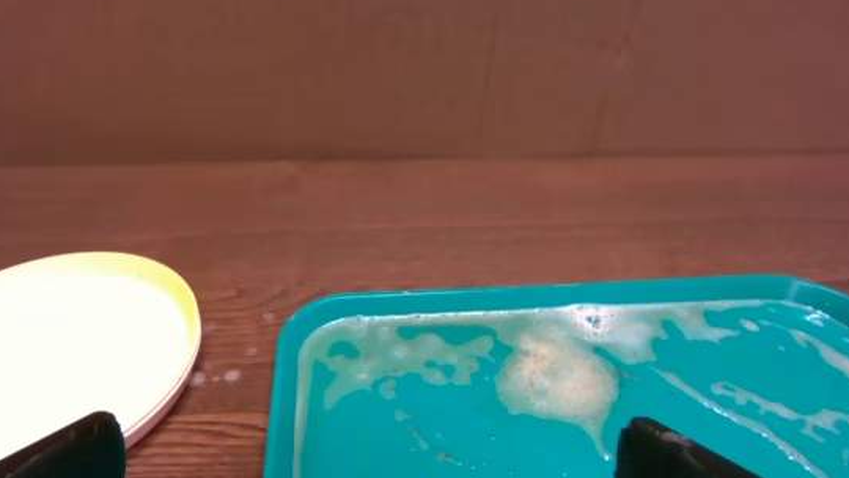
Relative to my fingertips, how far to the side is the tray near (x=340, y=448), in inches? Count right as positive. -0.7
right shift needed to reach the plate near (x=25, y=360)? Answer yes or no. No
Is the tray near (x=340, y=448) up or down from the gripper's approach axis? down
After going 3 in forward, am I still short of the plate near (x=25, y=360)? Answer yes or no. Yes
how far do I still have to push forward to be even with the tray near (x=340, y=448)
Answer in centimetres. 13.3
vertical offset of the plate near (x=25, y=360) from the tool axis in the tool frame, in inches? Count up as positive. -5.0
